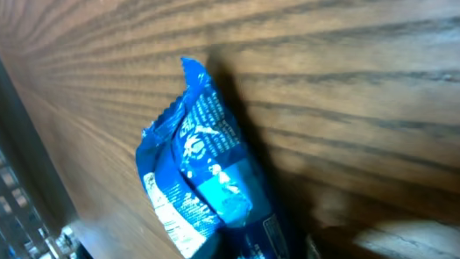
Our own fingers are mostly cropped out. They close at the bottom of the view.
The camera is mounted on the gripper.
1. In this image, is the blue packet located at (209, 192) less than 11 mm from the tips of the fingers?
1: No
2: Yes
1
